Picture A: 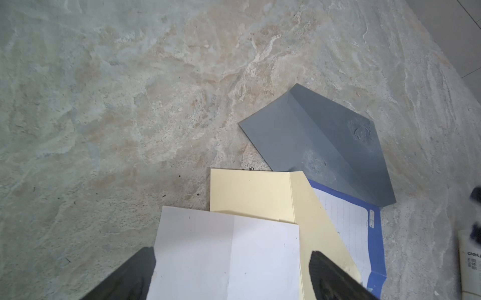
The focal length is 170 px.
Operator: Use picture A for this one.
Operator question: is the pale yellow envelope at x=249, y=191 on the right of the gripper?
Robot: yes
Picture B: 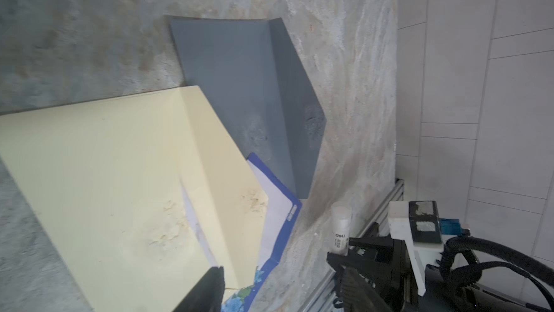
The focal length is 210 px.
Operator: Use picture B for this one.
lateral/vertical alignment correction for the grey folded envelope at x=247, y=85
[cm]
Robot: That's 3.8cm to the left and 4.8cm up.
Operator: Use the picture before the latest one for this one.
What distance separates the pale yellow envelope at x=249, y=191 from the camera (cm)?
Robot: 21.9cm from the camera.
